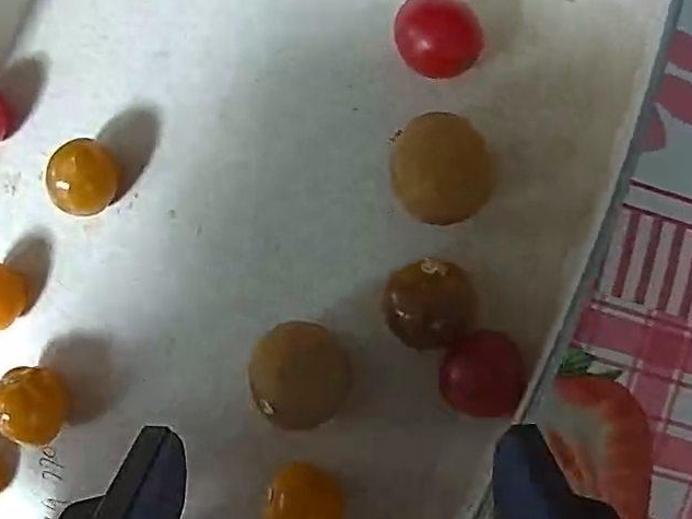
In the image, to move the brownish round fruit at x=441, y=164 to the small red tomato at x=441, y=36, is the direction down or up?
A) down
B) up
B
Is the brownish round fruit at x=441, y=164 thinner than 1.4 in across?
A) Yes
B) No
A
